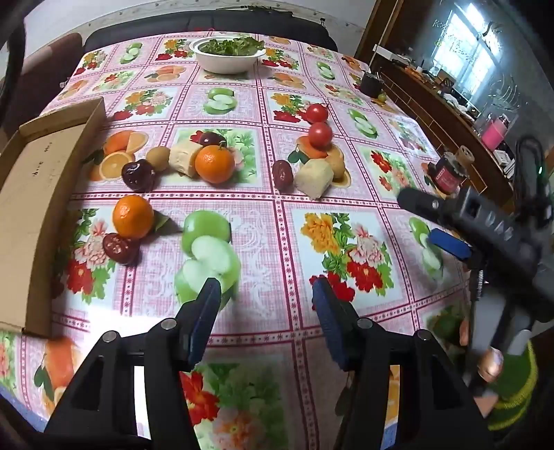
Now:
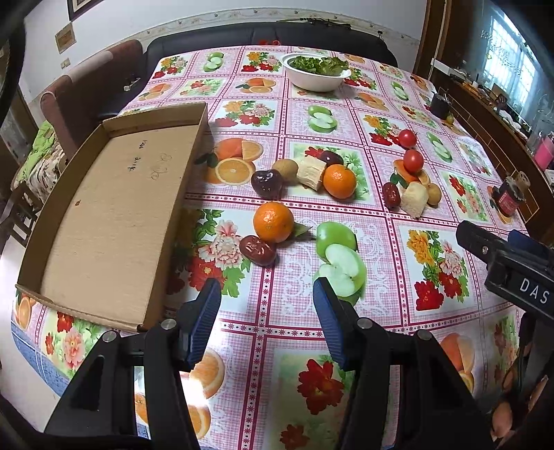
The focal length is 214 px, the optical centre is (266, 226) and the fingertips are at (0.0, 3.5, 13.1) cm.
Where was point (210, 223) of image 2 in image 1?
[86, 223]
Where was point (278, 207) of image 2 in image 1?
[132, 200]
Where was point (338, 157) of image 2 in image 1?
[219, 138]
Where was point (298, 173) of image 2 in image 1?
[170, 160]
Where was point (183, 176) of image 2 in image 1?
[59, 180]
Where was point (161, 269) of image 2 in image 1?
[39, 273]
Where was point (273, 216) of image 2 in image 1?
[125, 211]
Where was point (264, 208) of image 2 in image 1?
[120, 203]
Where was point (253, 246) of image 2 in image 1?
[110, 244]
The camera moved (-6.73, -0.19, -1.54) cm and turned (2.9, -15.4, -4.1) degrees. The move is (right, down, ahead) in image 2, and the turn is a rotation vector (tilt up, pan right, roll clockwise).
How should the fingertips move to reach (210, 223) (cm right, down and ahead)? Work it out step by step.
Same point in image 1: (86, 223)
Lens distortion: too large to triangulate
Depth ≈ 19.8 cm
Right of the camera = (x - centre x) × depth / focal length = (210 - 266) × 19.8 / 214 = -5.2 cm
Down from the camera = (y - centre y) × depth / focal length = (223 - 226) × 19.8 / 214 = -0.3 cm
From the fingertips = (right, down, depth) - fingertips = (-5.2, -0.3, 19.8) - (0.0, 3.5, 13.1) = (-5.2, -3.8, 6.7) cm
Would the fingertips close on that exact spot? no
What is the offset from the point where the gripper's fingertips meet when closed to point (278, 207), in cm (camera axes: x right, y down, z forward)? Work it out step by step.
Same point in image 1: (132, 200)
Lens distortion: too large to triangulate
Depth ≈ 17.2 cm
Right of the camera = (x - centre x) × depth / focal length = (278 - 266) × 17.2 / 214 = 1.0 cm
Down from the camera = (y - centre y) × depth / focal length = (207 - 226) × 17.2 / 214 = -1.5 cm
From the fingertips = (right, down, depth) - fingertips = (1.0, -1.5, 17.2) - (0.0, 3.5, 13.1) = (1.0, -5.0, 4.1) cm
Would the fingertips close on that exact spot? no
